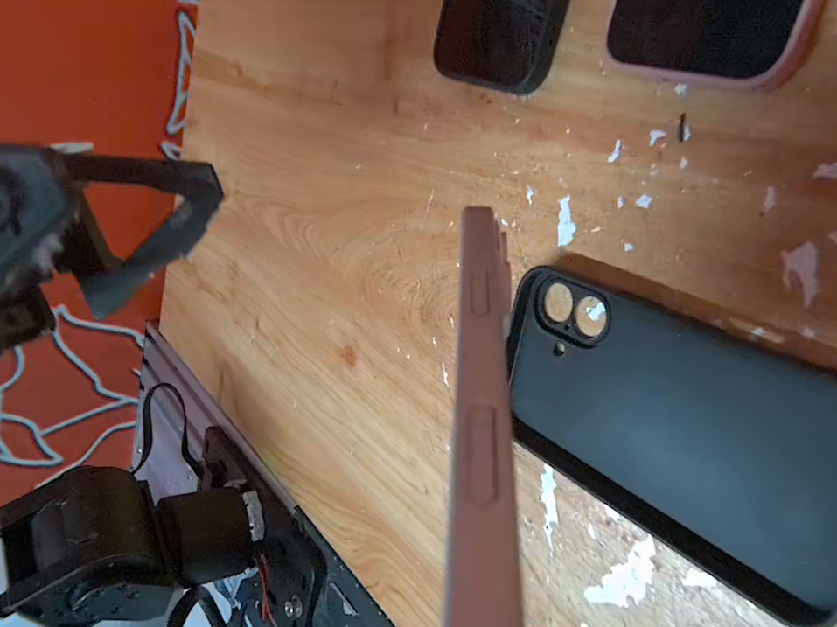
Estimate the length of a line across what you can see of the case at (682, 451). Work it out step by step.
Physical size ~ 7.6 cm
Opposite edges: (646, 531), (736, 336)
Size in pixels = sqrt((736 - 646)**2 + (531 - 336)**2) = 215 px
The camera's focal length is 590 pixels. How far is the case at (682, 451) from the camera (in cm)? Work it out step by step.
Depth = focal length * physical size / size in pixels = 590 * 7.6 / 215 = 20.9 cm
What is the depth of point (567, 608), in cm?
25.3
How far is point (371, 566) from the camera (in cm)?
35.3
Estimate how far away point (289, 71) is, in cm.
42.6
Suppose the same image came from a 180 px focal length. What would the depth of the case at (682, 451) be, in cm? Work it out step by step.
Depth = focal length * physical size / size in pixels = 180 * 7.6 / 215 = 6.4 cm
